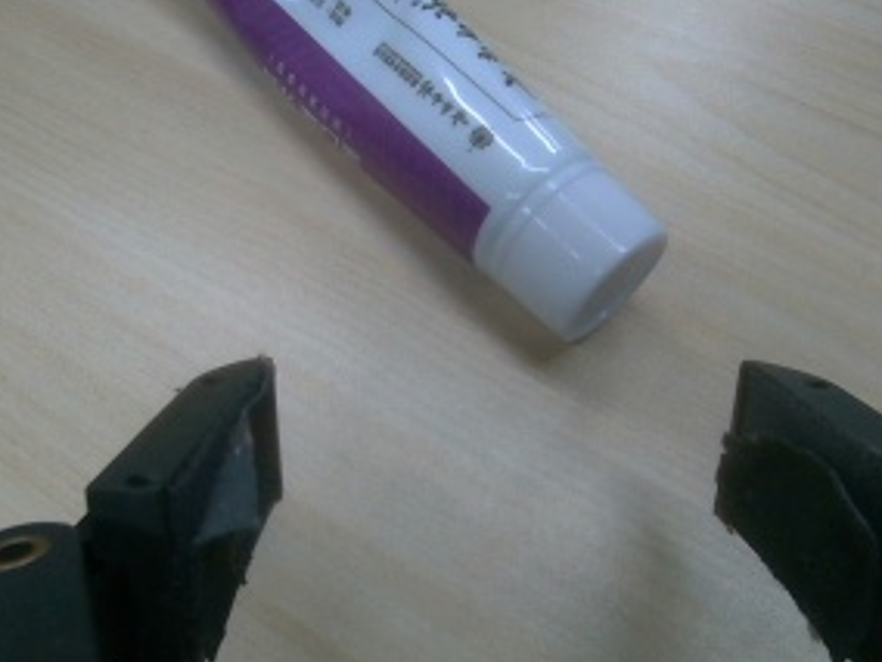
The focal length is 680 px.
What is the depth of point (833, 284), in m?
0.14
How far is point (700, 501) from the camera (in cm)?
12.3
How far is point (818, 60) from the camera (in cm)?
17.5
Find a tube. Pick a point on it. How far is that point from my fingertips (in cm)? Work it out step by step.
Where the fingertips would meet: at (493, 393), depth ≈ 11.2 cm
Tube: at (374, 57), depth ≈ 13.5 cm
Ahead = object depth - fingertip depth = 13.5 - 11.2 = 2.3 cm
Right of the fingertips ≈ -2.2 cm
Down from the fingertips ≈ -6.6 cm
Straight-line distance = √(ahead² + right² + down²) = √(2.3² + (-2.2)² + (-6.6)²) = 7.3 cm
